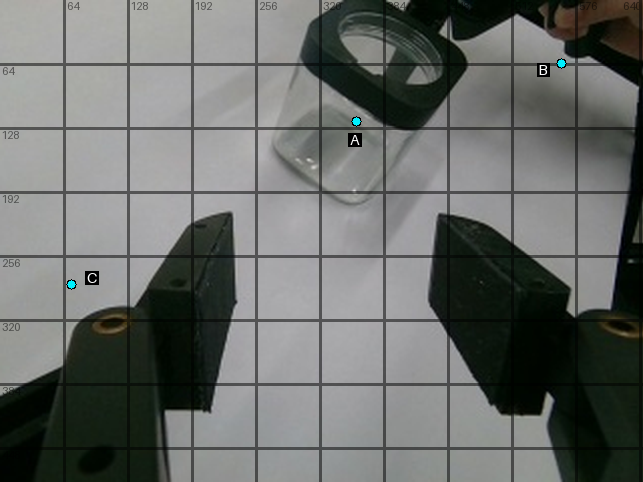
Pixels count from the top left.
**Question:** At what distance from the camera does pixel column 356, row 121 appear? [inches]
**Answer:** 8.4 inches

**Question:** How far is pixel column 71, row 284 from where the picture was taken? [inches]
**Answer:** 7.3 inches

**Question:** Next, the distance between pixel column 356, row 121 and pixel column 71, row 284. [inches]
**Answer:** 6.0 inches

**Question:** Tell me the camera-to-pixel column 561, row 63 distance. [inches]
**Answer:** 18.2 inches

